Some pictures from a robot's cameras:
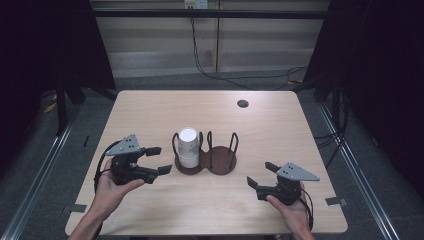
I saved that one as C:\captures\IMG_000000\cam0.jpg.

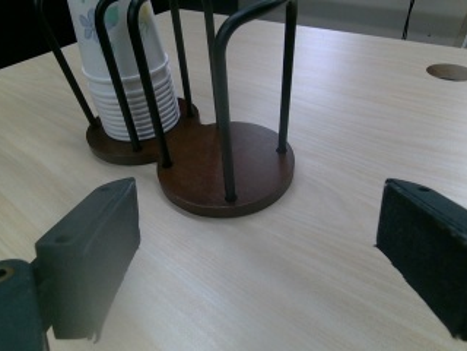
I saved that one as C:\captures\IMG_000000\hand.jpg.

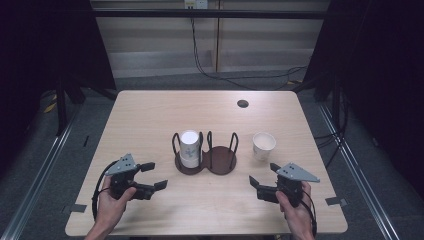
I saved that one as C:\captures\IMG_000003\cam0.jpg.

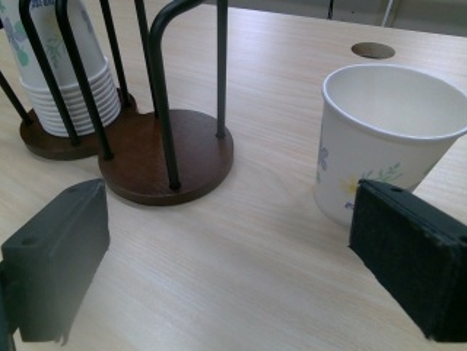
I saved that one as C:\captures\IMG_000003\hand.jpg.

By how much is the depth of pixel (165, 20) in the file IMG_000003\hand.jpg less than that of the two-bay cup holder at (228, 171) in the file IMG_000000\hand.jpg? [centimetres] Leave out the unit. 5.4
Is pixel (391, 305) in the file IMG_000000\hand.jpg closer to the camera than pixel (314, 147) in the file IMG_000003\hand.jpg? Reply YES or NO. YES
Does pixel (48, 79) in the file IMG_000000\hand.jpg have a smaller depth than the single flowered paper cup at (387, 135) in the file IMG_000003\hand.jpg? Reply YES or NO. NO
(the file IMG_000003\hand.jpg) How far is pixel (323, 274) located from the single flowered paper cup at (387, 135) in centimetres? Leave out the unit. 8.4
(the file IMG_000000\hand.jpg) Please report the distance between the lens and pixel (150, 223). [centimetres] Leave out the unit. 21.8
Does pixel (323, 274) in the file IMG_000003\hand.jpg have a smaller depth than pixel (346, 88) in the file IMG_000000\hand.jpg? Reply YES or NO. YES
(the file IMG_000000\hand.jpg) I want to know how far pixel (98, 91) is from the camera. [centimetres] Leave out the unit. 25.2
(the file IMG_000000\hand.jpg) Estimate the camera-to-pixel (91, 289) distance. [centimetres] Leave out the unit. 6.6
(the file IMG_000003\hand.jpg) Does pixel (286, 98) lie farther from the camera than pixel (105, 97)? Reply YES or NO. YES
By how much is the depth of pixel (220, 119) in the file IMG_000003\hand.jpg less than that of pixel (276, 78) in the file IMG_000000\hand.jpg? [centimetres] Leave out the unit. 13.6
